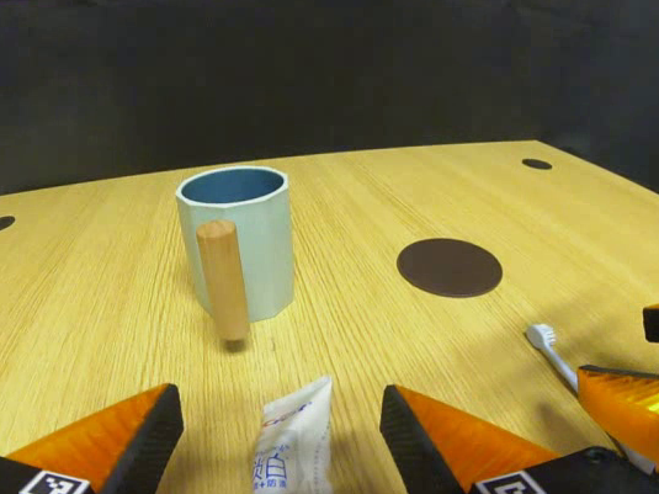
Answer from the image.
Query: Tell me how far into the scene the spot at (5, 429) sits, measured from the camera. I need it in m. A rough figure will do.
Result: 0.17 meters or so.
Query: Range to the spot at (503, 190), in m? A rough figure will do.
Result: 0.50 meters, roughly.
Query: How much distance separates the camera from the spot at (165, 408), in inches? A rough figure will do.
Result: The camera is 5 inches from the spot at (165, 408).
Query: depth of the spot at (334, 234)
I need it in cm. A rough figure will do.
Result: Roughly 40 centimeters from the viewpoint.
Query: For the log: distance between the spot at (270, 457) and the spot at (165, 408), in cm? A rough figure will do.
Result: Looks like 7 centimeters.
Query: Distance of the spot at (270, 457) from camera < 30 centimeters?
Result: yes
